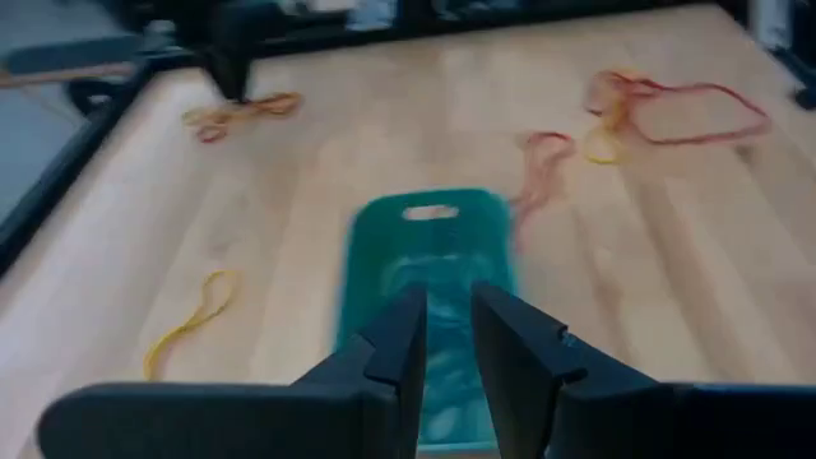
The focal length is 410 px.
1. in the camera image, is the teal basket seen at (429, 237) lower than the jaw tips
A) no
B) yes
A
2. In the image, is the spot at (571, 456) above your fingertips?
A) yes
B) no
B
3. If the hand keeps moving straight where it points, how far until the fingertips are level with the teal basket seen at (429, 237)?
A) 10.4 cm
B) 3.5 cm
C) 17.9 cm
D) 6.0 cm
C
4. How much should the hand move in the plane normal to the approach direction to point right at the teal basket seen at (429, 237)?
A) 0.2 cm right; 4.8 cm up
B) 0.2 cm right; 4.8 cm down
B
